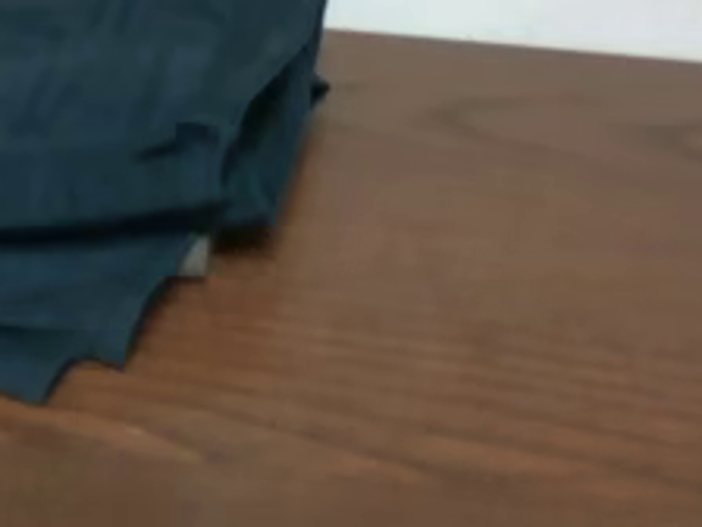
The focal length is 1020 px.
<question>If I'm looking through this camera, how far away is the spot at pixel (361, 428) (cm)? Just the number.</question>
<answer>34.4</answer>
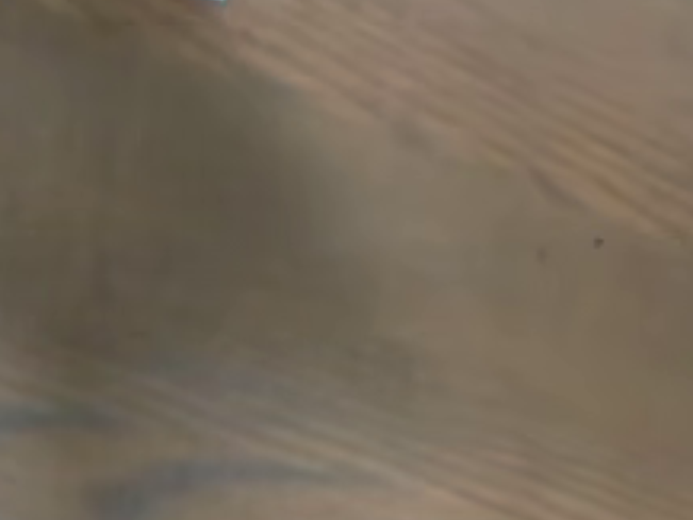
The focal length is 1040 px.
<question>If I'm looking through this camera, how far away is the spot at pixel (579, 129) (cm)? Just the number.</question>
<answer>59.0</answer>
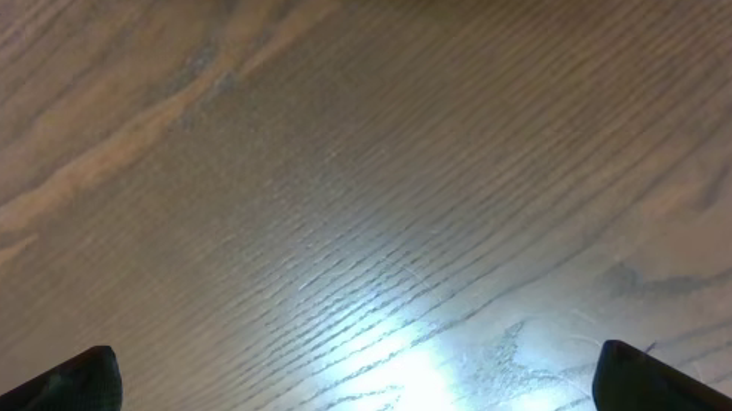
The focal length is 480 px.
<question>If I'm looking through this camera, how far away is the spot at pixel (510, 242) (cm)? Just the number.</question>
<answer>24.4</answer>
